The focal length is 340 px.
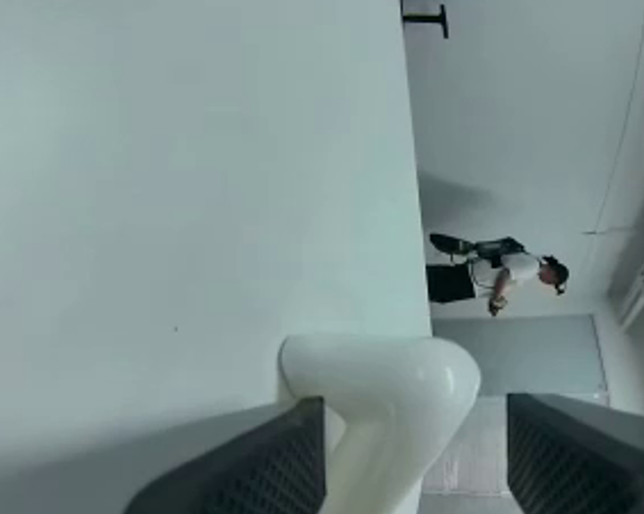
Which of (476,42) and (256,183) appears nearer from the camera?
(256,183)

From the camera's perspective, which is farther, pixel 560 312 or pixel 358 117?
pixel 560 312

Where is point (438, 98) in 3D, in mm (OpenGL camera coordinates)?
(849, 1234, -2374)

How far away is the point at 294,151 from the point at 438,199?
3.237 meters

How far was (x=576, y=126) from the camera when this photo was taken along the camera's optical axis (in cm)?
210.1

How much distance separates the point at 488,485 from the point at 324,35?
4.195 metres

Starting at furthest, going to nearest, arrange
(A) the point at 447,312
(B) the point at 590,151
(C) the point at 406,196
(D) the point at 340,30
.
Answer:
(A) the point at 447,312, (B) the point at 590,151, (C) the point at 406,196, (D) the point at 340,30

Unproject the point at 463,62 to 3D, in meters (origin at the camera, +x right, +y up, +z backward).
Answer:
(0.943, 1.407, -2.077)

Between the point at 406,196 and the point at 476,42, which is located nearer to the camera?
the point at 406,196

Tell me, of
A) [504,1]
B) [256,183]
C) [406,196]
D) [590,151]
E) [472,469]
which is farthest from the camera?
[472,469]

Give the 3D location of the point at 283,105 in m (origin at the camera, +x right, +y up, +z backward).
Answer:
(-0.023, 0.079, -0.176)

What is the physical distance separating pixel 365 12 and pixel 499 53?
2.350 metres

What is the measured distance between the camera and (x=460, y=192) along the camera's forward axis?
301.6cm

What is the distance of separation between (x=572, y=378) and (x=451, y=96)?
3515mm

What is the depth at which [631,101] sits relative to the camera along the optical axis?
5.769 feet

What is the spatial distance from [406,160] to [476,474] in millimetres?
3999

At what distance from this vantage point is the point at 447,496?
311.9cm

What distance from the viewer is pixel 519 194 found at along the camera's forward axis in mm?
2818

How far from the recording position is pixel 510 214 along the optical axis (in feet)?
9.977

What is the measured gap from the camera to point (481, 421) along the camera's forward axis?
3.446 m

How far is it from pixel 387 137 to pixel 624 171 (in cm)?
327.0

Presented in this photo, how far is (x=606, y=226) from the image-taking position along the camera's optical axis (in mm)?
2758

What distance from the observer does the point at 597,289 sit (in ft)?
11.744
